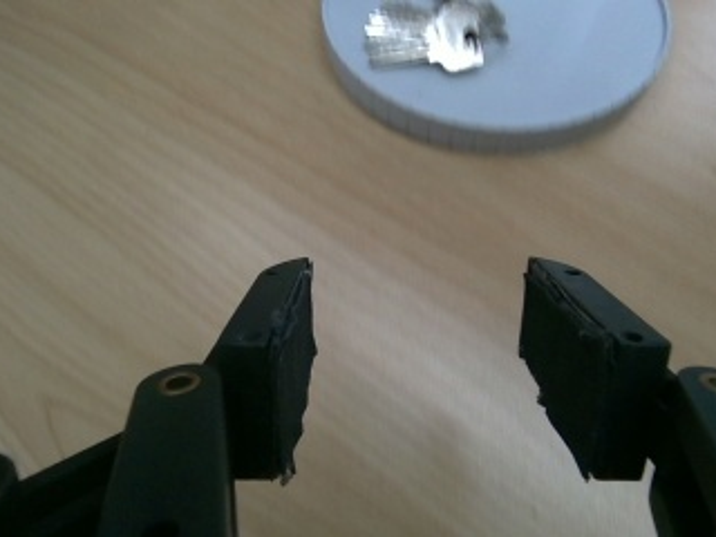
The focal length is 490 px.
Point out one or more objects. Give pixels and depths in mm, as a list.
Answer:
- tray [576, 77]: 213 mm

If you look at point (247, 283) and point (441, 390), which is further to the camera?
point (247, 283)

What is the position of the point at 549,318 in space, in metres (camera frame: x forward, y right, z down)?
(0.089, 0.036, 0.009)

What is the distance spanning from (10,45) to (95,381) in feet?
0.652

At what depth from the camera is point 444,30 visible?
0.752 ft

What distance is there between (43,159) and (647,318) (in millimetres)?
263

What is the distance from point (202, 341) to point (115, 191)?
3.30 inches

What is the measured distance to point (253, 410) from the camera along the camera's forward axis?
0.074 meters

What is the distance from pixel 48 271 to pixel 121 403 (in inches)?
2.63

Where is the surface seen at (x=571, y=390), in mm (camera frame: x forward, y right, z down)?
(81, 36, 21)

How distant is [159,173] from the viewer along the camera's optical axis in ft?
0.710

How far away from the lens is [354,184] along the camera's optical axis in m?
0.208

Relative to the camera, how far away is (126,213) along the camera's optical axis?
0.208 metres

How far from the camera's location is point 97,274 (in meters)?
0.196

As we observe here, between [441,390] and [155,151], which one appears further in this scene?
[155,151]

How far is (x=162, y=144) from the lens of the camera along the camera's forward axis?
0.224 meters

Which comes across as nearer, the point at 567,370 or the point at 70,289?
the point at 567,370

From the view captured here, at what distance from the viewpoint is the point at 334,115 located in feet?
0.741
